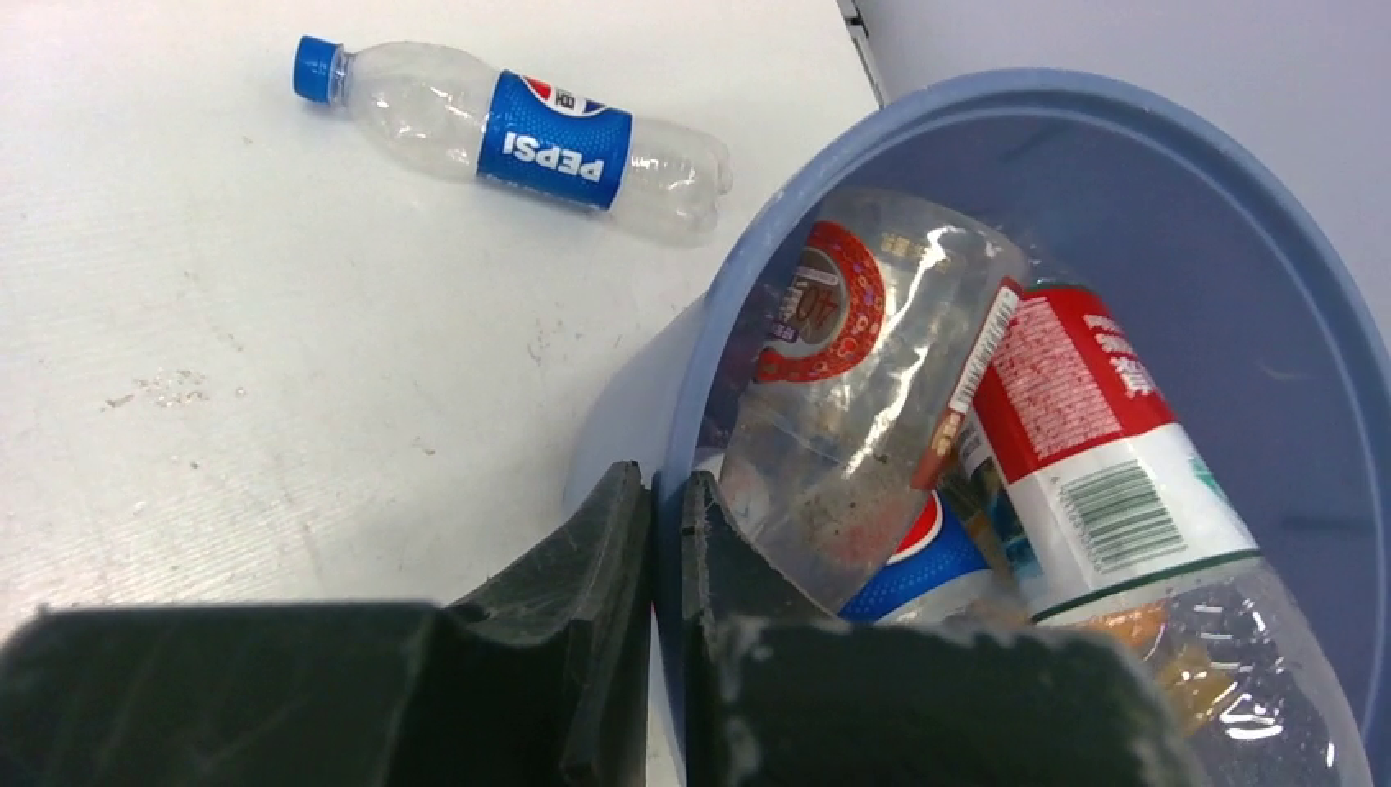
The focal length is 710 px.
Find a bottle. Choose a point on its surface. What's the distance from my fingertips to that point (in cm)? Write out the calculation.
Where the fingertips would meet: at (667, 483), depth ≈ 14.9 cm
Bottle: at (466, 118), depth ≈ 35.9 cm
Forward = object depth − fingertip depth = 35.9 − 14.9 = 21.0 cm
Right of the fingertips ≈ -10.9 cm
Down from the fingertips ≈ -16.1 cm
Straight-line distance = √(forward² + right² + down²) = √(21.0² + (-10.9)² + (-16.1)²) = 28.6 cm
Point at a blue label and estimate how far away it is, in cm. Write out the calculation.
Position in the image: (553, 151)
Edges: (487, 121), (625, 159)
Span in pixels = √((625 − 487)² + (159 − 121)²) = 143 px
True span ≈ 7.4 cm
Distance from the camera = focal length × true span / span in pixels = 710 × 7.4 / 143 = 36.7 cm
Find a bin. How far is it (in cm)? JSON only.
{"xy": [1060, 154], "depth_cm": 20.4}
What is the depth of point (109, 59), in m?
0.340
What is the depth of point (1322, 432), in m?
0.227
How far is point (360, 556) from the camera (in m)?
0.350
